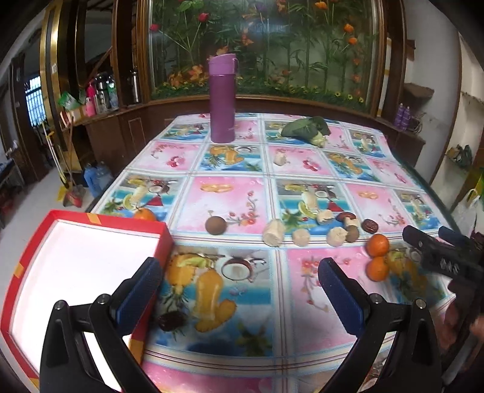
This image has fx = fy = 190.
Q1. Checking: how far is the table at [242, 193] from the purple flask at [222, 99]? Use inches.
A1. Roughly 9 in.

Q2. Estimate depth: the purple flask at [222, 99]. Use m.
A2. Roughly 0.37 m.

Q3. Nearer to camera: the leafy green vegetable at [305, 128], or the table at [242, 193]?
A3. The table.

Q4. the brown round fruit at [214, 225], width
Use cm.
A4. Roughly 3 cm.

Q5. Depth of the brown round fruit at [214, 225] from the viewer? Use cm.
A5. Roughly 23 cm.

